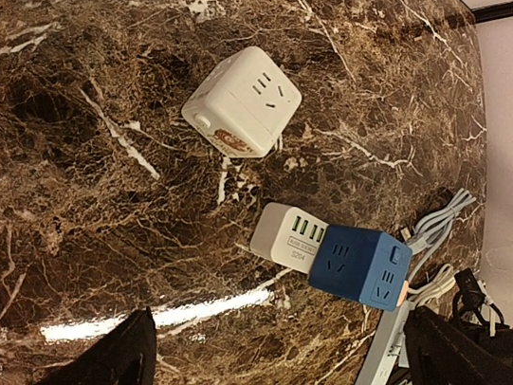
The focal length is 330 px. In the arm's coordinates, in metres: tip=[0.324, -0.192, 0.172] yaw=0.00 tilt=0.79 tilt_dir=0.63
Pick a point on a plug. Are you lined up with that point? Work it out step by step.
Plug: pixel (288, 235)
Going straight down, the gripper lands at: (145, 238)
Error right in the image ≈ 0.108 m
Error up in the image ≈ -0.005 m
Image right, in the arm's axes = (cos(yaw), sin(yaw)) = (cos(0.00), sin(0.00)) = (1.000, 0.000)
Image up, in the arm's axes = (-sin(yaw), cos(yaw)) = (0.000, 1.000)
Move = error right × image right + error up × image up = 0.108 × (1.000, 0.000) + (-0.005) × (0.000, 1.000) = (0.108, -0.005) m
New position = tip + move = (0.324, -0.192) + (0.108, -0.005) = (0.432, -0.197) m
Length of the move = √(0.108² + (-0.005)²) = 0.108 m
Lined up (within 0.02 m)? 0.108 ≥ 0.02, so no
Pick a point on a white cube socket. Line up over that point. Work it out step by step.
White cube socket: pixel (242, 107)
Going straight down, the gripper lands at: (145, 238)
Error right in the image ≈ 0.049 m
Error up in the image ≈ 0.089 m
Image right, in the arm's axes = (cos(yaw), sin(yaw)) = (cos(0.00), sin(0.00)) = (1.000, 0.000)
Image up, in the arm's axes = (-sin(yaw), cos(yaw)) = (0.000, 1.000)
Move = error right × image right + error up × image up = 0.049 × (1.000, 0.000) + 0.089 × (0.000, 1.000) = (0.049, 0.089) m
New position = tip + move = (0.324, -0.192) + (0.049, 0.089) = (0.373, -0.103) m
Length of the move = √(0.049² + 0.089²) = 0.102 m
Already lined up (within 0.02 m)? 0.102 ≥ 0.02, so no
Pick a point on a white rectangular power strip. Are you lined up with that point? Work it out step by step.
White rectangular power strip: pixel (387, 342)
Going straight down, the gripper lands at: (145, 238)
Error right in the image ≈ 0.281 m
Error up in the image ≈ -0.188 m
Image right, in the arm's axes = (cos(yaw), sin(yaw)) = (cos(0.00), sin(0.00)) = (1.000, 0.000)
Image up, in the arm's axes = (-sin(yaw), cos(yaw)) = (0.000, 1.000)
Move = error right × image right + error up × image up = 0.281 × (1.000, 0.000) + (-0.188) × (0.000, 1.000) = (0.281, -0.188) m
New position = tip + move = (0.324, -0.192) + (0.281, -0.188) = (0.605, -0.380) m
Length of the move = √(0.281² + (-0.188)²) = 0.338 m
Lined up (within 0.02 m)? 0.338 ≥ 0.02, so no
